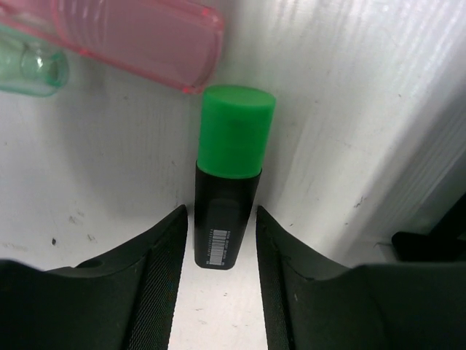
Along the gripper's pointing direction, how far is the fingertip plane from the pink cap @ (164,40) in mm? No need to be exact. Tell me briefly. -> I'd say 6 mm.
In this image, how far are the gripper's fingertips from the green cap @ (237,112) in mm? No need to be exact. Tell me briefly. -> The green cap @ (237,112) is 67 mm away.
Is the pink cap @ (164,40) located on the left relative to the gripper in this image? -> Yes.
